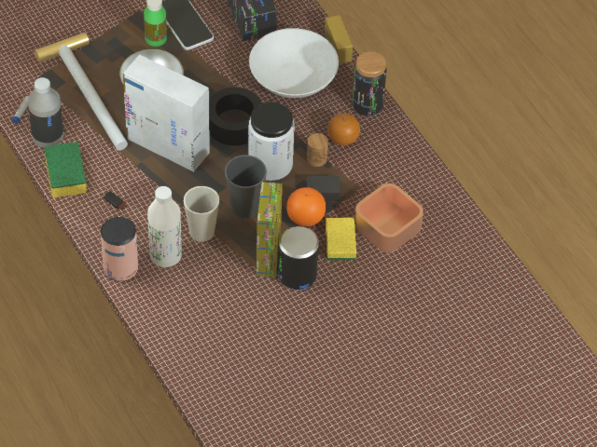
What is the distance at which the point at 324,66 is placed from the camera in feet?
13.990

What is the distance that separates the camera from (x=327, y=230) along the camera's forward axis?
13.133 ft

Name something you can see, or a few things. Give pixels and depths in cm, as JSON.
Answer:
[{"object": "cup", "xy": [201, 212], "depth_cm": 401.3}, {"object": "bowl", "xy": [294, 62], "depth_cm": 428.5}]

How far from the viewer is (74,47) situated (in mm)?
4278

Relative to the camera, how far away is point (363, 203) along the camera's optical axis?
13.174 feet

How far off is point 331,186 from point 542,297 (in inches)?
18.26

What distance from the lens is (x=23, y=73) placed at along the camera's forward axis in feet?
13.958

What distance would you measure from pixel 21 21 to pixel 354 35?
1222mm

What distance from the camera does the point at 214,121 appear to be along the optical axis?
13.542 feet

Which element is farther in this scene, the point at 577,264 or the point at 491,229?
the point at 577,264

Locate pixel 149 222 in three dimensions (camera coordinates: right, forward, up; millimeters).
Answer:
(-276, 3883, 3)

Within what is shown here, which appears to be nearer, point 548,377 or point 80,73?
point 548,377

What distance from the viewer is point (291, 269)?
153.26 inches

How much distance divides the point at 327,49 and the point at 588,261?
39.52 inches

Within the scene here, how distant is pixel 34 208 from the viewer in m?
4.966

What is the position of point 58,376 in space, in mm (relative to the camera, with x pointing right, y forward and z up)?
(-538, 4683, -344)

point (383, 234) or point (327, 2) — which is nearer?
point (383, 234)

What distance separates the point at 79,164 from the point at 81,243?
0.170 m
